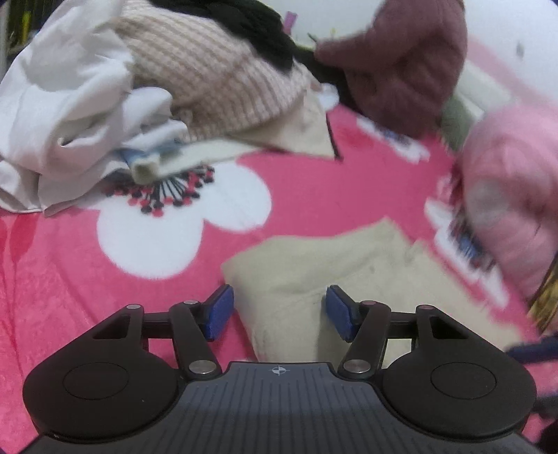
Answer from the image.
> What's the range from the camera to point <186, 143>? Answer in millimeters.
Point <186, 143> is at a depth of 284 millimeters.
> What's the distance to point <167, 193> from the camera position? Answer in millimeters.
Point <167, 193> has a depth from the camera of 231 millimeters.
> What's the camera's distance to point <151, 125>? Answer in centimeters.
Looking through the camera, point <151, 125> is about 22.7 centimeters away.
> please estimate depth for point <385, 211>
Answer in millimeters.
Looking through the camera, point <385, 211> is about 331 millimeters away.
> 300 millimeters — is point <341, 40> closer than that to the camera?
No
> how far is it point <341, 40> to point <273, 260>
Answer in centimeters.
As the crow flies, point <341, 40> to point <273, 260> is 73.1 centimeters.
